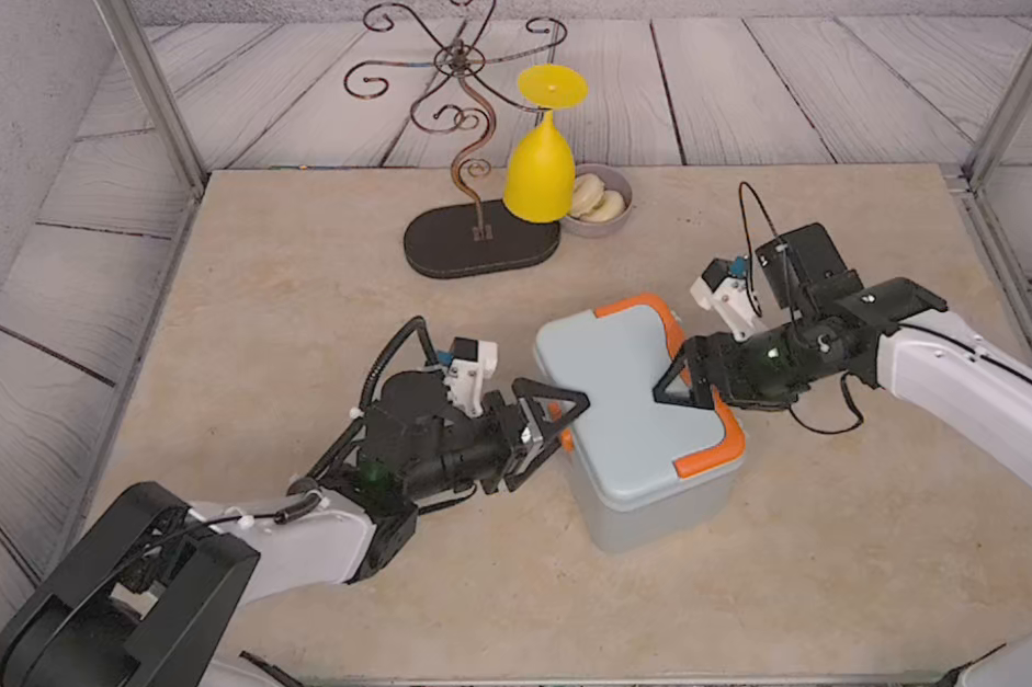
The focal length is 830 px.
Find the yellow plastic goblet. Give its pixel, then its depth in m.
(536, 182), 0.929 m
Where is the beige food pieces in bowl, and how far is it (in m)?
(593, 201), 1.115 m
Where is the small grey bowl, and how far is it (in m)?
(614, 181), 1.141 m
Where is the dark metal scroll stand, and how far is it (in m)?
(479, 239), 1.134 m
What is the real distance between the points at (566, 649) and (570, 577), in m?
0.068
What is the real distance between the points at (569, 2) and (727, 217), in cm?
37.7
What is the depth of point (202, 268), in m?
1.138
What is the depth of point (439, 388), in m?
0.706
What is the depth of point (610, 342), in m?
0.866
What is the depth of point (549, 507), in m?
0.907
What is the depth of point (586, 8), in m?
1.069
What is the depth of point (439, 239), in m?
1.133
